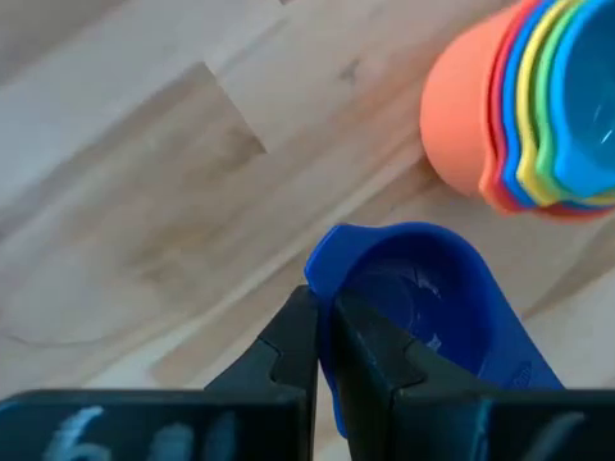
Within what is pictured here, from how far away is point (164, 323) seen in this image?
0.572 ft

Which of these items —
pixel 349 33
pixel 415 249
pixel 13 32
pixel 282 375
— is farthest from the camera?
pixel 349 33

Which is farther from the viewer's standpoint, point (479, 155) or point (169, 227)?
point (169, 227)

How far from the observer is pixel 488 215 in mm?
209

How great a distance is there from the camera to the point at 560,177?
0.433ft

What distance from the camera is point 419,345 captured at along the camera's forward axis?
7.4 cm

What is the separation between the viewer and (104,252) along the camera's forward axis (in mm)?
164

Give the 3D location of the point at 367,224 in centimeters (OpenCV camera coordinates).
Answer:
(2.7, -0.3, 19.2)

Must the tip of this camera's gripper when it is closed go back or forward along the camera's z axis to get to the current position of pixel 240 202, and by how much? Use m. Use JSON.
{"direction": "forward", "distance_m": 0.066}

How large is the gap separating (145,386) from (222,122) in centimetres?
11.8

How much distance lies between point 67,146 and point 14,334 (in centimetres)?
7.8

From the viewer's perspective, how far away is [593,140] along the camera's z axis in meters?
0.151

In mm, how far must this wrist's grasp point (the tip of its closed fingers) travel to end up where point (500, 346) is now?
51

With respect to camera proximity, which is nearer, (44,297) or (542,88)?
(542,88)

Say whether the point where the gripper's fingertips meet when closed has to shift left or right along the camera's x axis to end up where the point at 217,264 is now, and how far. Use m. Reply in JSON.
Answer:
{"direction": "left", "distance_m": 0.044}

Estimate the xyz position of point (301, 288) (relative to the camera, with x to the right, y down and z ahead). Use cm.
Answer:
(-0.2, 1.5, 10.4)

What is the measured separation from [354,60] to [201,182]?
83mm

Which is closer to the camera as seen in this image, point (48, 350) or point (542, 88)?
point (542, 88)

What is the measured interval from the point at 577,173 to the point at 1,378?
22.4 cm

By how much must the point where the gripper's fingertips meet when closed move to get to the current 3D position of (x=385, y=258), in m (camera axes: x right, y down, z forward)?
(0.017, -0.012, 0.008)

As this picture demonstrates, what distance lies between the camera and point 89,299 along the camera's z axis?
6.49 inches

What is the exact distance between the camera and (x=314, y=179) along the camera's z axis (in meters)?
0.183

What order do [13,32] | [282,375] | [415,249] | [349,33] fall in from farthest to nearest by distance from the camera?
[349,33] → [13,32] → [415,249] → [282,375]

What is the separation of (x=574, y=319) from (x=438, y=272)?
160 mm

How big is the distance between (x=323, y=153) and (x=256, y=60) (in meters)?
0.047

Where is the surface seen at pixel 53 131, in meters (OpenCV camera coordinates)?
(-0.097, -0.038, 0.153)

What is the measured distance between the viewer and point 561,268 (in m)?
0.225
